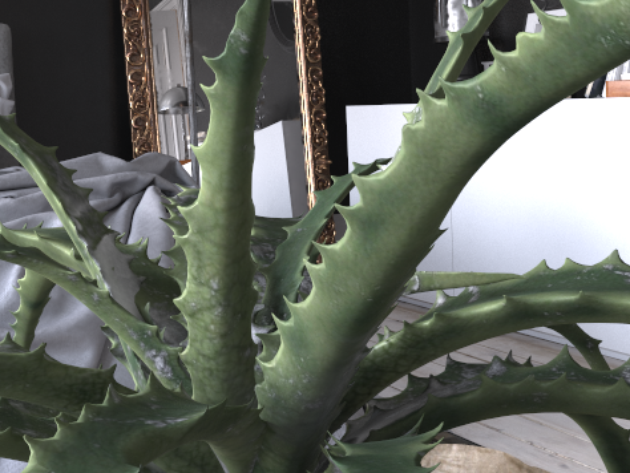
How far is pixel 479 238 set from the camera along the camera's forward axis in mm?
4560

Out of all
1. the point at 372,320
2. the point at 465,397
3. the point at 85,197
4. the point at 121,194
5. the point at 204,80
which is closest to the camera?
the point at 372,320

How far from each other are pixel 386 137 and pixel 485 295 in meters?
4.91

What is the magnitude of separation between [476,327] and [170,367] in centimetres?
10

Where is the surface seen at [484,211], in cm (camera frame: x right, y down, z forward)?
(65, -9, 451)

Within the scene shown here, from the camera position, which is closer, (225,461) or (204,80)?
(225,461)

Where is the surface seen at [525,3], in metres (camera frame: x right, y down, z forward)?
(0.95, -1.06, 5.25)

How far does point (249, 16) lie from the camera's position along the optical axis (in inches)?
10.0

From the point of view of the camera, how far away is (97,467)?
24 centimetres

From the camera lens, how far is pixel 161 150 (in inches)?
219

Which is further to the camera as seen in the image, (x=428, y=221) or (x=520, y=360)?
(x=520, y=360)

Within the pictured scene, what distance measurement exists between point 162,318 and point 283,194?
544cm

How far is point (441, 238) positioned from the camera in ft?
15.8

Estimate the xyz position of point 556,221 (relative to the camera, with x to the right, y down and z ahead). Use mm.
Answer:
(848, -53, 4089)

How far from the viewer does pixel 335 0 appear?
6.04 metres

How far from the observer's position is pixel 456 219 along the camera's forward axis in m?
4.70

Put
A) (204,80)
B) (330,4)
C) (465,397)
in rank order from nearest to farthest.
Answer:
1. (465,397)
2. (204,80)
3. (330,4)

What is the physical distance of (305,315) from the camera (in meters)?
0.28

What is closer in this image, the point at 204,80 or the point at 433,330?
the point at 433,330

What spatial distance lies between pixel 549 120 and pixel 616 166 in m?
0.39

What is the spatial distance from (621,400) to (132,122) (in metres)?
5.27

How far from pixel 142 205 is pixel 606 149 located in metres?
1.61

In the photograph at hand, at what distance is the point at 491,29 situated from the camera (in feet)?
18.1
